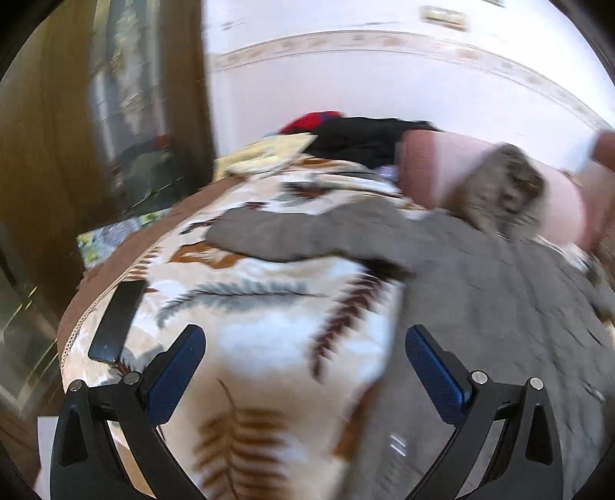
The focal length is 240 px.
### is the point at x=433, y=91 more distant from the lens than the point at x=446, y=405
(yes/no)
Yes

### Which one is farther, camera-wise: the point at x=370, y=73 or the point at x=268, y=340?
The point at x=370, y=73 lies farther out.

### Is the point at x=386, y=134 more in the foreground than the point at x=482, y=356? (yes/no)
No

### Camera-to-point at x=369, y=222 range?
About 14.6 inches from the camera.

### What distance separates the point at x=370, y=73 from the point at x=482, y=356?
Looks like 37.0 inches.

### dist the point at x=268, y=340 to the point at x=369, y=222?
I'd say 9.4 inches.

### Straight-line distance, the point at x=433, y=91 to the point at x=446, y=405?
Somewhere around 38.1 inches.

